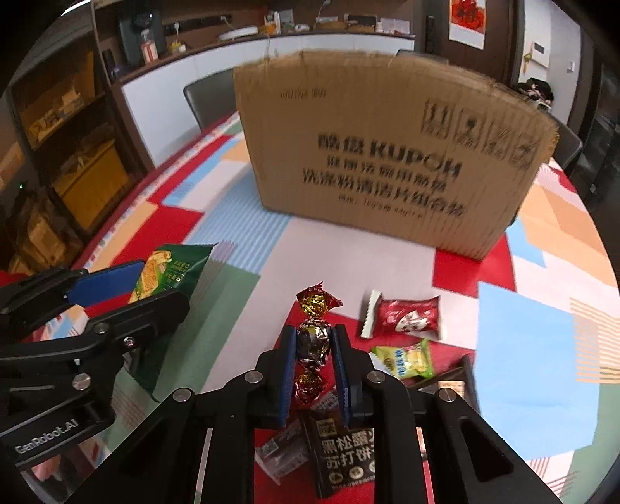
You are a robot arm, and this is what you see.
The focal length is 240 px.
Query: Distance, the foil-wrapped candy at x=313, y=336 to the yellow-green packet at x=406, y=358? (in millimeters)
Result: 75 millimeters
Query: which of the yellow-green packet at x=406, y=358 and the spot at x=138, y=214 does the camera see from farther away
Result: the spot at x=138, y=214
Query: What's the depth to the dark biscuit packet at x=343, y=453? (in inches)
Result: 4 inches
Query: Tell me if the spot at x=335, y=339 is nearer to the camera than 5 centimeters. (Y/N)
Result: N
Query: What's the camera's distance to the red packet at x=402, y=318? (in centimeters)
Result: 15 centimeters
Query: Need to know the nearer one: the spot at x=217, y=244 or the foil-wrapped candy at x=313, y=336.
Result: the foil-wrapped candy at x=313, y=336
